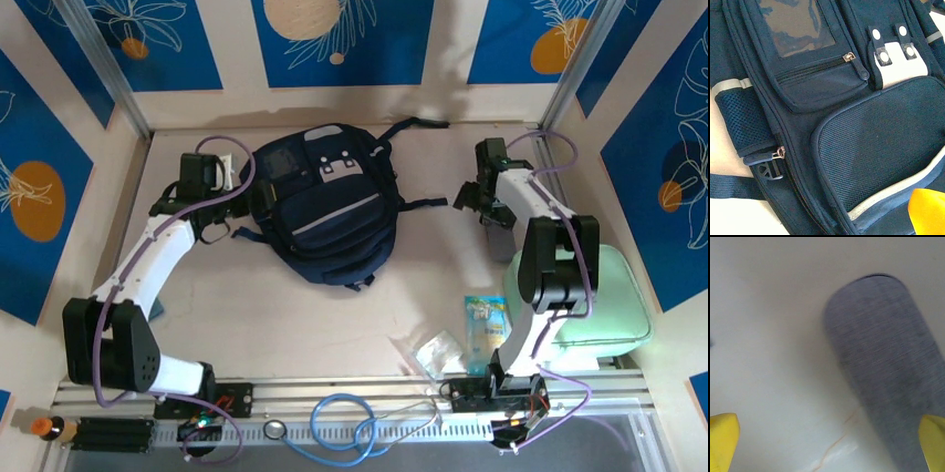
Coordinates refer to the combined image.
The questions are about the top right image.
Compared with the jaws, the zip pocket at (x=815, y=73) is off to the right.
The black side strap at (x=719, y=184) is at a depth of nine inches.
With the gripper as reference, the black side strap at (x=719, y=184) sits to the left.
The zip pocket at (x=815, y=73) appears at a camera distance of nine inches.
